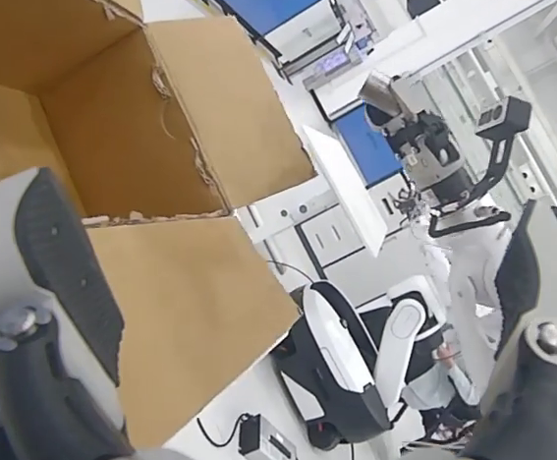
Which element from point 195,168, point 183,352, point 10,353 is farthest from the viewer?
point 195,168

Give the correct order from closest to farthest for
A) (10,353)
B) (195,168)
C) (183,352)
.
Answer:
(10,353)
(183,352)
(195,168)

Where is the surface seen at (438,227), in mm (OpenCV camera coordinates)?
(174, -3, 507)

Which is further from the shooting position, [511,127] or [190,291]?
[511,127]

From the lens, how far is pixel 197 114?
49.2cm

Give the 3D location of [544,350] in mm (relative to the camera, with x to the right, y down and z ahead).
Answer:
(45, 21, 80)

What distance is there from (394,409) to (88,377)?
231.7 cm

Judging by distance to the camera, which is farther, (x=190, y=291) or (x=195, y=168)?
(x=195, y=168)

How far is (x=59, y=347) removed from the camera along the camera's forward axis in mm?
82

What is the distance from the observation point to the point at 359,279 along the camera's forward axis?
3.159 meters

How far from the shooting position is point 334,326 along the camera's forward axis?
2278mm

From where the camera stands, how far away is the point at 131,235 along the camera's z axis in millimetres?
305

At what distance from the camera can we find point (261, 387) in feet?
6.954

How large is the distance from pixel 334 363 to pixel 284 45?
5.165 metres

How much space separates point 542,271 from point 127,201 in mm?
471

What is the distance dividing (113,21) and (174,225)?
24.2 centimetres

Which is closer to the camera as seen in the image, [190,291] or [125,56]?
[190,291]

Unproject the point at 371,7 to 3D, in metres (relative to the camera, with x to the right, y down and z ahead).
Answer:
(1.296, -3.082, 6.191)

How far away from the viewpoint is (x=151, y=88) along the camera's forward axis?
1.588ft

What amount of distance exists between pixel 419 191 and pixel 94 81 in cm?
37.9

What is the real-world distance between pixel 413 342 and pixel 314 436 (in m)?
0.614

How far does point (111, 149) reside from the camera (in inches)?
19.93

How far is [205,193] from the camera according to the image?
480 millimetres
